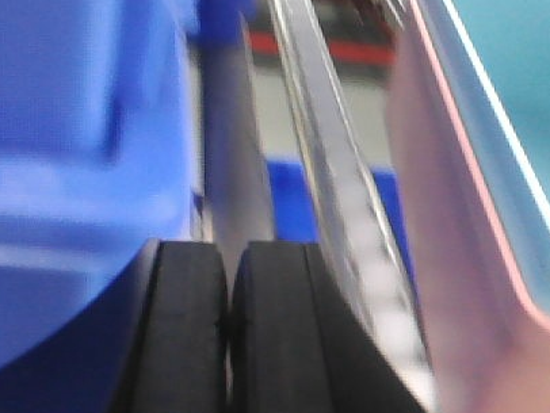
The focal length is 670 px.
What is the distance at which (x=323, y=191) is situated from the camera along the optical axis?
46.0 centimetres

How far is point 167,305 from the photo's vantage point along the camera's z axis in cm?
9.9

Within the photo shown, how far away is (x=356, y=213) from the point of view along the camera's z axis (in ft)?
1.454

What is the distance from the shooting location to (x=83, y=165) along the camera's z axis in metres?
0.171

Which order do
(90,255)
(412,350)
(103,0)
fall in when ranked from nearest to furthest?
1. (103,0)
2. (90,255)
3. (412,350)

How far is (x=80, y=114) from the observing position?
163 millimetres

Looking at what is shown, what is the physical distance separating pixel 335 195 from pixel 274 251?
34.1cm

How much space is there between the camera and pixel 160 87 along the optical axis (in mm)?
182

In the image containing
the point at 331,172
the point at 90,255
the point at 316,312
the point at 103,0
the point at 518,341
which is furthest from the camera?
the point at 331,172

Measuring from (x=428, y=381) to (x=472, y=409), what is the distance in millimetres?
53

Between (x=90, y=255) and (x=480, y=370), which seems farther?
(x=480, y=370)

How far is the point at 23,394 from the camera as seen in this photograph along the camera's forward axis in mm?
72

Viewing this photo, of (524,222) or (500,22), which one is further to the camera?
(500,22)

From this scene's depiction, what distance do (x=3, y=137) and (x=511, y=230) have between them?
0.184 meters

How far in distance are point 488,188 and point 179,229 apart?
0.161 metres

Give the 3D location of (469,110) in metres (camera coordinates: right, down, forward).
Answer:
(0.090, -0.045, 0.320)

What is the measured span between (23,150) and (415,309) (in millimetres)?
269

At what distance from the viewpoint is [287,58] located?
0.604 metres

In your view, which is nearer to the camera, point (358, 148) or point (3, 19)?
point (3, 19)

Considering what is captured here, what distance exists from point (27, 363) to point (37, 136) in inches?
3.91

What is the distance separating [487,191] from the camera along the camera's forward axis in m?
0.285

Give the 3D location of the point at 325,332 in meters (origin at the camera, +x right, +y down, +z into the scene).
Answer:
(0.007, 0.017, 0.093)

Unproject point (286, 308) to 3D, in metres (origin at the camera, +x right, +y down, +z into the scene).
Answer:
(0.002, 0.014, 0.097)
